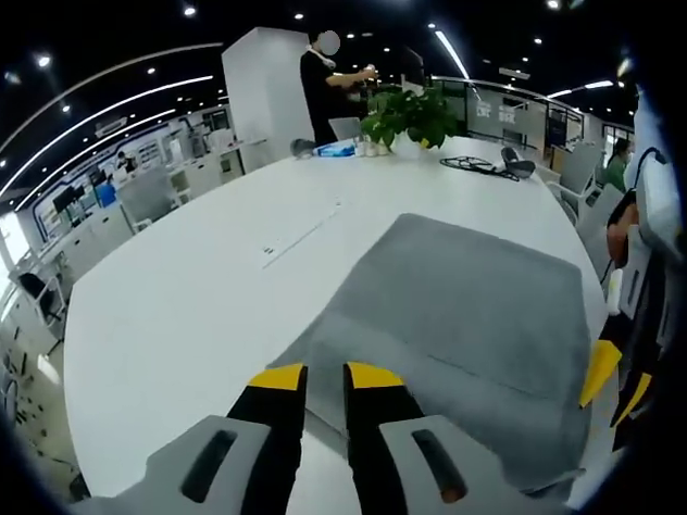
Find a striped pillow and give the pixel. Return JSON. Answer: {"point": null}
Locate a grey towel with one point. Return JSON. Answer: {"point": [462, 322]}
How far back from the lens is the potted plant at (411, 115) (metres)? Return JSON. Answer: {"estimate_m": 0.690}
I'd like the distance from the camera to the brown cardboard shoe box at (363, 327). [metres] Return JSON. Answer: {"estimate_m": null}
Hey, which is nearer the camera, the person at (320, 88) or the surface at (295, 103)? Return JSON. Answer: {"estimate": "person at (320, 88)"}
